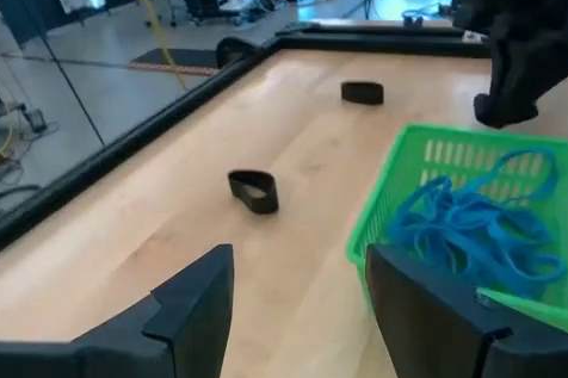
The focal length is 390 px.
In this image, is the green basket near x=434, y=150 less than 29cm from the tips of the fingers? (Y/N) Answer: Y.
